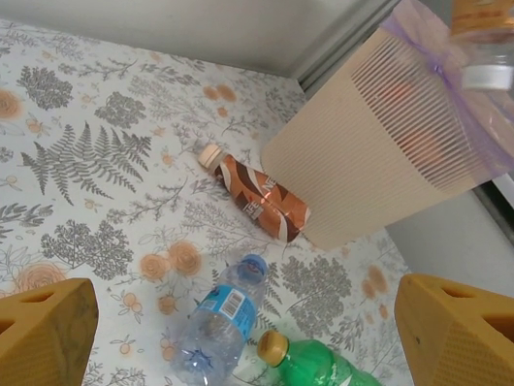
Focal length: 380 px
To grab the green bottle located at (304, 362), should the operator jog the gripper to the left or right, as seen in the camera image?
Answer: right
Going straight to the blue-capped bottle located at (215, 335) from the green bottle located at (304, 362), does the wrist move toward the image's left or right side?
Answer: left
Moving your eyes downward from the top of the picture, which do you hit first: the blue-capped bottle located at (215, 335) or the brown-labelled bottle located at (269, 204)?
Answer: the brown-labelled bottle
